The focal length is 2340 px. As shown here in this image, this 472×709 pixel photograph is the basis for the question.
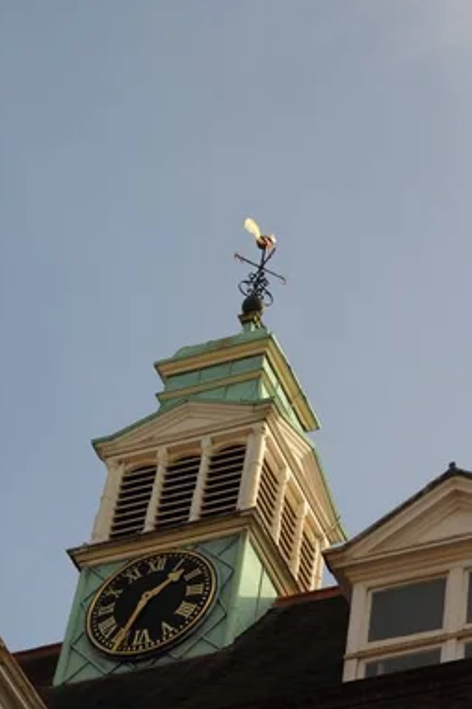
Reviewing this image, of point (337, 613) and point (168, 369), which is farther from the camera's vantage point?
point (168, 369)

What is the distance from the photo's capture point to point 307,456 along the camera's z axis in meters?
35.4

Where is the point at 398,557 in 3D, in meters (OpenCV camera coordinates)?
(1.71, 2.13, 24.65)

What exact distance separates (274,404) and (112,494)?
2771mm

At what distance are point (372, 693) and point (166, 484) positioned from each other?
13079mm

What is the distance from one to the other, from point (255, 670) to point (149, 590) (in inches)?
167

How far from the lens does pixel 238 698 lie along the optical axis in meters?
26.3

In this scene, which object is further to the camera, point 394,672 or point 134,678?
point 134,678

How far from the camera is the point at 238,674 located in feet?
90.9

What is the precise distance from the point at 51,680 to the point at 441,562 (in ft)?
26.1

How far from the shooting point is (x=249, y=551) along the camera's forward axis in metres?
32.0

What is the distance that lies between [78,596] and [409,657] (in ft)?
30.3

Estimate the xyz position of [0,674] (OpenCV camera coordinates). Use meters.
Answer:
(-2.50, 3.41, 24.93)

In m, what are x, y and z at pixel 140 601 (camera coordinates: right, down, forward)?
(-1.28, 3.30, 31.29)

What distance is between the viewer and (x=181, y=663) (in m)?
29.2

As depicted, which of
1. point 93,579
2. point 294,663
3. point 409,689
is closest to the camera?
point 409,689

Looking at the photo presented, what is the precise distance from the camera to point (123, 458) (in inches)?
1397

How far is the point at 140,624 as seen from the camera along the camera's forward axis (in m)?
30.6

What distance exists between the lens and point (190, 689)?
91.0 feet

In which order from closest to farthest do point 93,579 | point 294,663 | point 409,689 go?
point 409,689, point 294,663, point 93,579

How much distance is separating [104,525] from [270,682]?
25.5 feet

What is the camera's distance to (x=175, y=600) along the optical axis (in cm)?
3097

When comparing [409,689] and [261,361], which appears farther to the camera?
[261,361]
